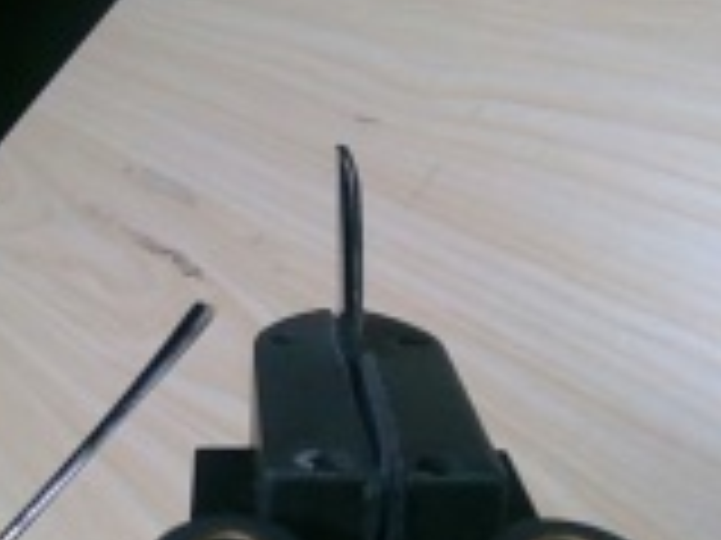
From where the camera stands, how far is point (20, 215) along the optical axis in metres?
0.459

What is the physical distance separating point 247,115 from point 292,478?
1.120ft

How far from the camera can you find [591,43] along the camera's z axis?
333 mm

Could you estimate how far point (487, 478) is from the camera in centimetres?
8.1

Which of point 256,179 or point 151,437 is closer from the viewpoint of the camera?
point 151,437

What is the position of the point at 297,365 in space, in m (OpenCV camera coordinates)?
(-0.007, 0.010, 0.107)

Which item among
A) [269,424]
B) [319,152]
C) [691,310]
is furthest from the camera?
[319,152]

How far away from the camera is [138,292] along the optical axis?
1.246 ft

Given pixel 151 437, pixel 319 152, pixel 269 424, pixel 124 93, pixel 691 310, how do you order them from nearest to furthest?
pixel 269 424 < pixel 691 310 < pixel 151 437 < pixel 319 152 < pixel 124 93

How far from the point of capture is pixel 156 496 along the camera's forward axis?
0.314 metres

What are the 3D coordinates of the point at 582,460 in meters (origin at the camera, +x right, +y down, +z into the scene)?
(0.055, 0.048, 0.253)

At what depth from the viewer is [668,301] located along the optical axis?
0.874 feet

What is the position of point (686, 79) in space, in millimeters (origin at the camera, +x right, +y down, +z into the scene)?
(94, -55, 305)

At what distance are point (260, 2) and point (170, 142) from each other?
8.0cm

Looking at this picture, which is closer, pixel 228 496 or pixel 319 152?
pixel 228 496

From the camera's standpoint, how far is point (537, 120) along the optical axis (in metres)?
0.326

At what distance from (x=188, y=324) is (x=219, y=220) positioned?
48 millimetres

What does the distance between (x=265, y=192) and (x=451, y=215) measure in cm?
8.5

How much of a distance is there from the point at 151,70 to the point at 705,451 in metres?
0.324

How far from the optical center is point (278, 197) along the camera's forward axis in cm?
36.9

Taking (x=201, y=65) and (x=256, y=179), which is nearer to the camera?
(x=256, y=179)

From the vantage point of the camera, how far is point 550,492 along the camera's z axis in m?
0.252
